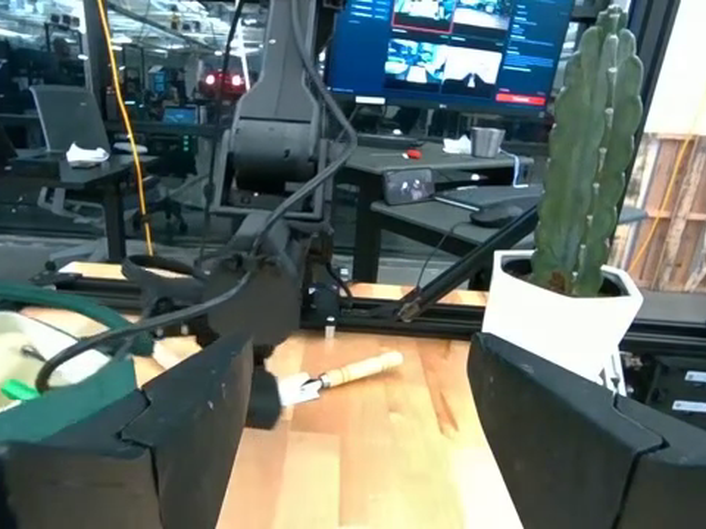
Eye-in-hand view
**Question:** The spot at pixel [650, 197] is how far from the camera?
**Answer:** 12.0 feet.

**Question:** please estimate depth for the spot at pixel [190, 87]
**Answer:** 11.2 feet.

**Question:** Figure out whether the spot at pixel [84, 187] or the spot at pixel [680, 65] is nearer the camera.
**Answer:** The spot at pixel [84, 187].

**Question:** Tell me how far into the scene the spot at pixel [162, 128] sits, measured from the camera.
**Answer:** 11.2 feet.

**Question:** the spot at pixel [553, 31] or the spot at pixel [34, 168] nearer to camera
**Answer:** The spot at pixel [553, 31].

